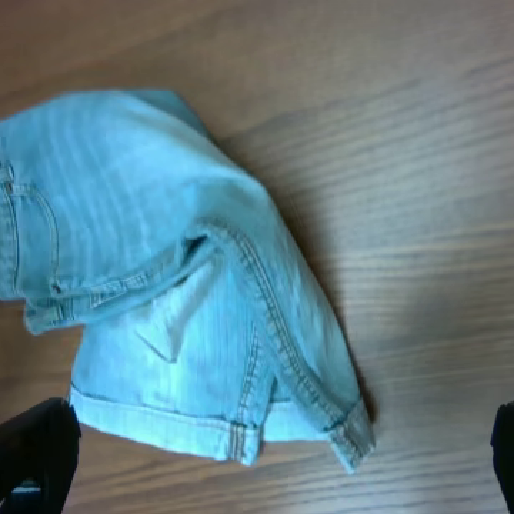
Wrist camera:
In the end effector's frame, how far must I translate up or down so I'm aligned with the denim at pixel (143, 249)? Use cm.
7.2 down
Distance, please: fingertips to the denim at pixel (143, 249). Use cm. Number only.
28.5
